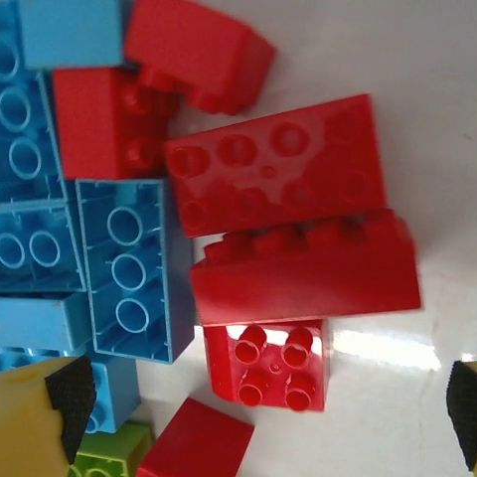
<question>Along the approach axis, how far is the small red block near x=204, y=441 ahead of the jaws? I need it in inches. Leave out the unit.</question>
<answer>1.1</answer>
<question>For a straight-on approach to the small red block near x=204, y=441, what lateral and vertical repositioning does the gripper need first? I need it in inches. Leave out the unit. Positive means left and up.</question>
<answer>[1.0, -2.4]</answer>
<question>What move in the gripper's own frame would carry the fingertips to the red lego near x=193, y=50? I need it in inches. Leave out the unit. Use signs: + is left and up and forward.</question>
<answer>[0.8, 2.8, 1.7]</answer>
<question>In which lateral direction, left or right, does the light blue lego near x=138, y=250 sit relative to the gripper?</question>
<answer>left</answer>
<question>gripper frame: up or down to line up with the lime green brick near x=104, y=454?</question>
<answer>down</answer>
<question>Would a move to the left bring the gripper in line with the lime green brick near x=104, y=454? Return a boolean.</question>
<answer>true</answer>
